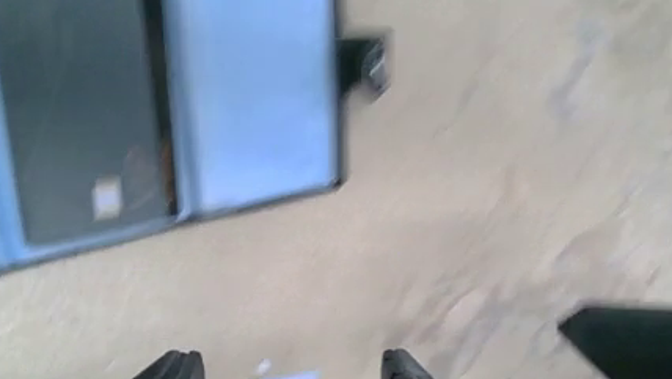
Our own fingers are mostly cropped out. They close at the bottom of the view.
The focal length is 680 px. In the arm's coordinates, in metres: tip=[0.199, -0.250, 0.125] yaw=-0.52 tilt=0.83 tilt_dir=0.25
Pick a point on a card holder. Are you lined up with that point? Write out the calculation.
Card holder: pixel (127, 63)
Going straight down, the gripper lands at: (101, 250)
Gap right in the picture ≈ 0.013 m
Gap up in the picture ≈ 0.063 m
Picture right, in the arm's axes = (cos(yaw), sin(yaw)) = (cos(-0.52), sin(-0.52)) = (0.868, -0.497)
Picture up, in the arm's axes = (-sin(yaw), cos(yaw)) = (0.497, 0.868)
Move = gap right × picture right + gap up × picture up = 0.013 × (0.868, -0.497) + 0.063 × (0.497, 0.868) = (0.043, 0.048) m
New position = tip + move = (0.199, -0.250) + (0.043, 0.048) = (0.242, -0.202) m
Distance to move = √(0.043² + 0.048²) = 0.064 m
Lined up (within 0.02 m)? 0.064 ≥ 0.02, so no
